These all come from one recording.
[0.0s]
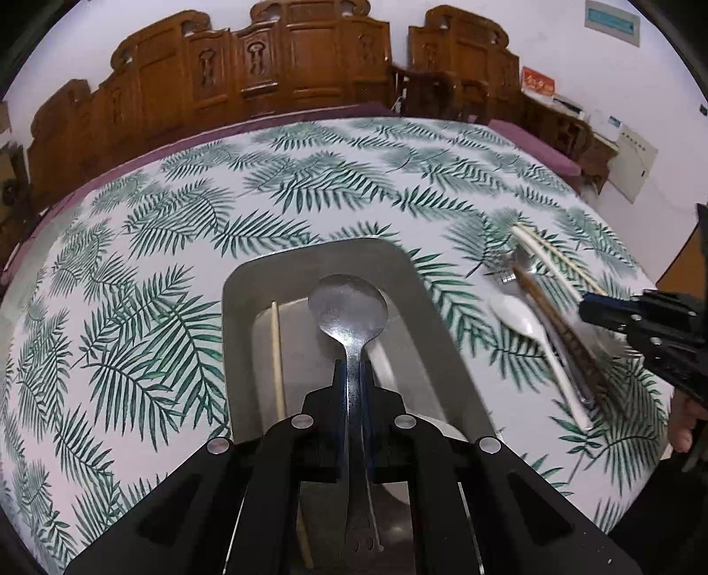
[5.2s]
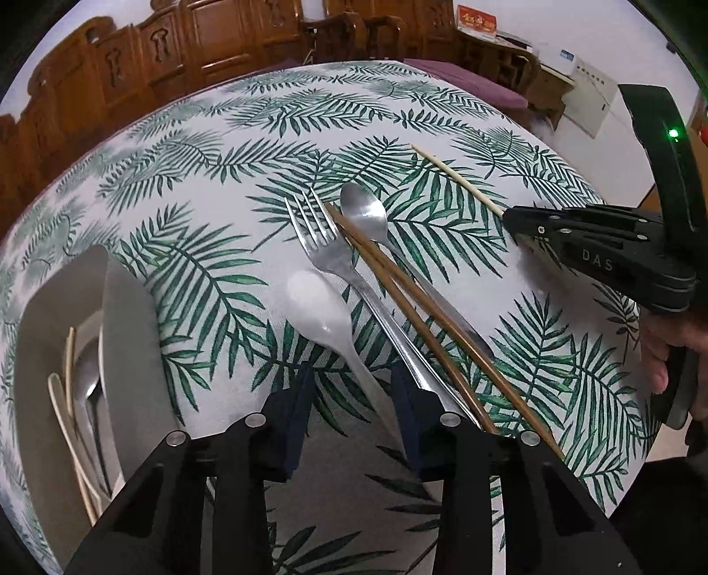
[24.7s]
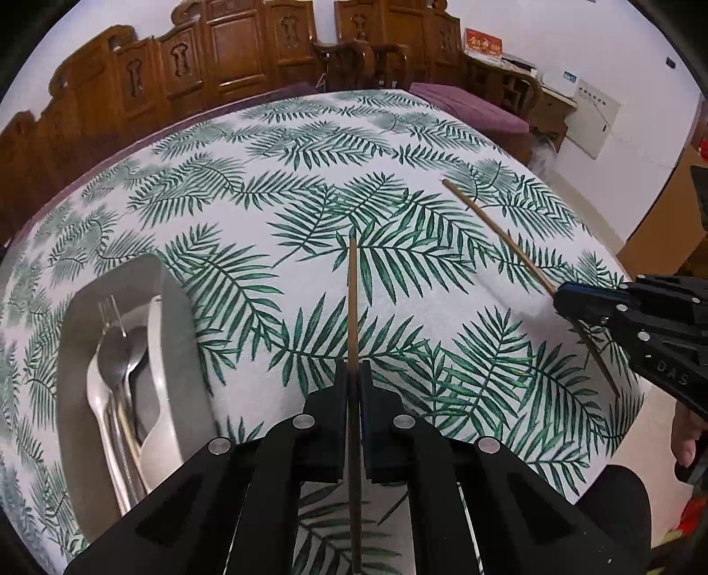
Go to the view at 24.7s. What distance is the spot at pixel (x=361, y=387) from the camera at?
Depth: 10.1 centimetres.

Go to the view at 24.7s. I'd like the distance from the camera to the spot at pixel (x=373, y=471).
Its depth is about 6.1 centimetres.

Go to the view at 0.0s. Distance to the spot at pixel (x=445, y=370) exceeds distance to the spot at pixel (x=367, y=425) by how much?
Around 7.4 centimetres, I think.

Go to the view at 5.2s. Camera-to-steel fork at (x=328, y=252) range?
16.7 centimetres or so.

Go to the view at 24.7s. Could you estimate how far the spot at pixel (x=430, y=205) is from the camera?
It's roughly 27.3 centimetres from the lens.

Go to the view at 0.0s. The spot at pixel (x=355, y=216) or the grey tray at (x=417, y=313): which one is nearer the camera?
The grey tray at (x=417, y=313) is closer to the camera.

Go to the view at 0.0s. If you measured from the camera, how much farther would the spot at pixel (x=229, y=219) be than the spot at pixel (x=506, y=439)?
The spot at pixel (x=229, y=219) sits 13.7 centimetres further back.

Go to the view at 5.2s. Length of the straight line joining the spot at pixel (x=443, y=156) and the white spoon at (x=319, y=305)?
Looks like 20.2 centimetres.

